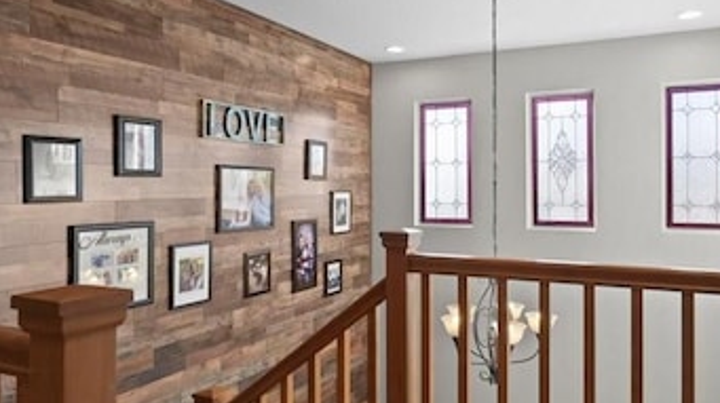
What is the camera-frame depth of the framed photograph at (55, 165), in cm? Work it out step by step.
Opposite edges: (52, 136), (52, 203)
True span across the line of sight: about 31.9 cm
Span in pixels = 203 - 136 = 67 px
Focal length: about 660 px
Distance = focal length * true span / span in pixels = 660 * 31.9 / 67 = 314.2 cm
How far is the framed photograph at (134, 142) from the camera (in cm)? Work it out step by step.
Opposite edges: (137, 116), (137, 177)
True span across the line of sight: about 33.4 cm
Span in pixels = 177 - 116 = 61 px
Distance = focal length * true span / span in pixels = 660 * 33.4 / 61 = 361.4 cm
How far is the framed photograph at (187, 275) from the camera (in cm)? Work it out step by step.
Opposite edges: (188, 243), (188, 307)
True span across the line of sight: about 39.0 cm
Span in pixels = 307 - 243 = 64 px
Distance = focal length * true span / span in pixels = 660 * 39.0 / 64 = 402.2 cm
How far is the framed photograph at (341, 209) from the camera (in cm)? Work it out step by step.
Opposite edges: (341, 190), (341, 234)
True span across the line of sight: about 38.7 cm
Span in pixels = 234 - 190 = 44 px
Distance = focal length * true span / span in pixels = 660 * 38.7 / 44 = 580.5 cm
